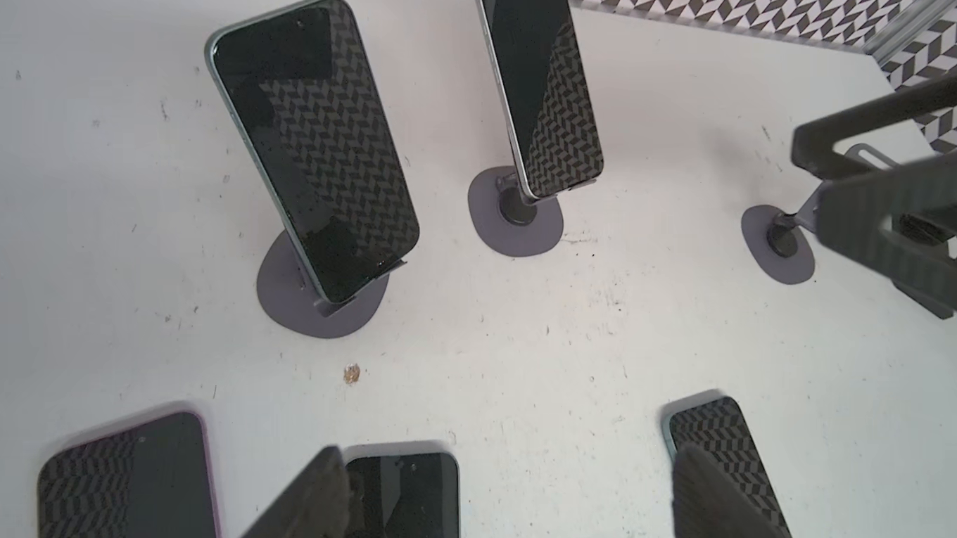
Since the grey stand at pixel x=517, y=226 won't move, the phone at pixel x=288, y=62 must go to the right in the image to meet it.
the on-screen vertical direction for getting the grey stand at pixel x=517, y=226 to the phone is up
Camera depth of the phone relative to the grey stand at pixel x=517, y=226: closer.
